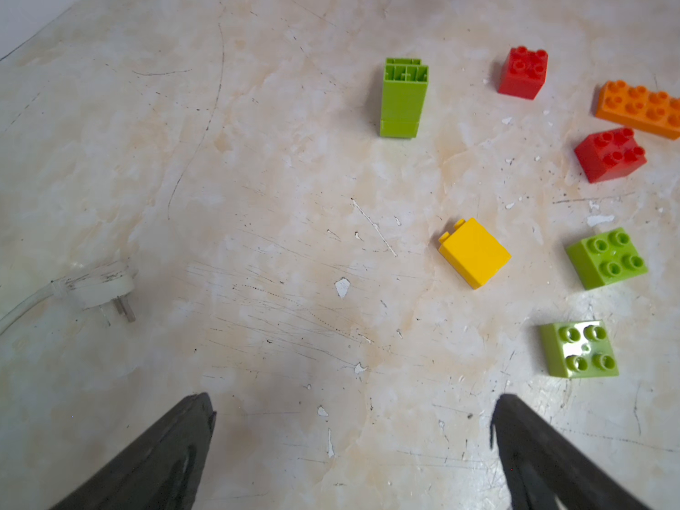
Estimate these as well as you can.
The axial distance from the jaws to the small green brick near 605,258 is 11.7 cm.
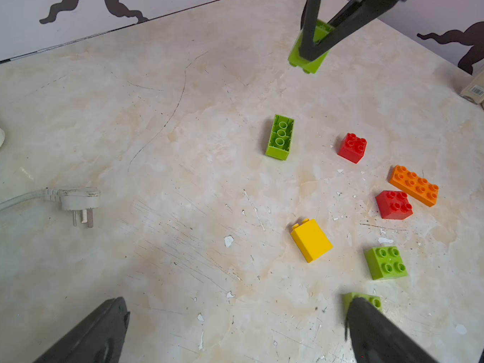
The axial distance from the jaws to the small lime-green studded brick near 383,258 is 14.5 cm.
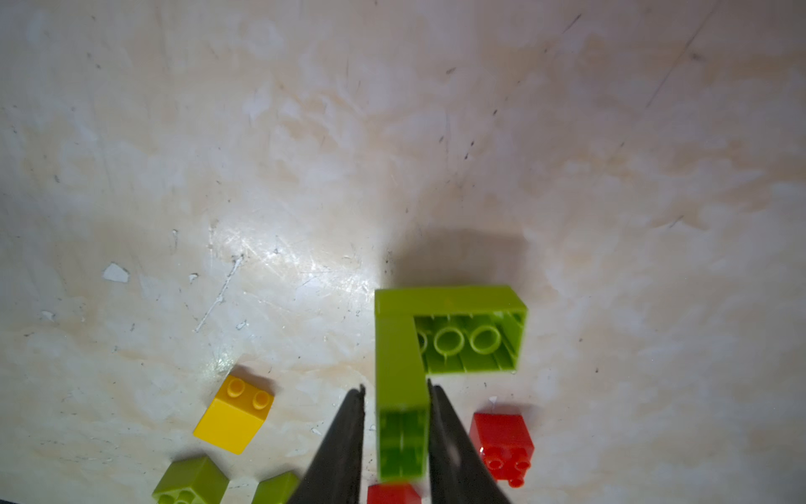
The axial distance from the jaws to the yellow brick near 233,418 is 4.1 cm.
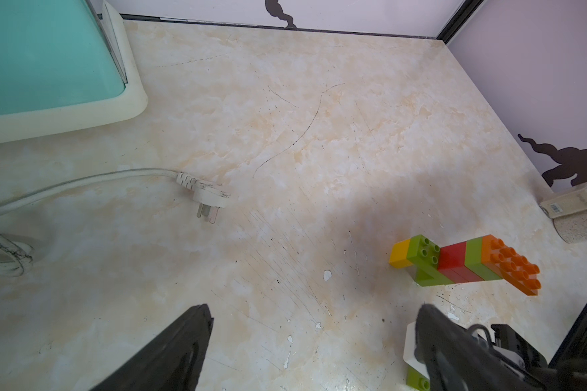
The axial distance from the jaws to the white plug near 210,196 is 15.6 cm.
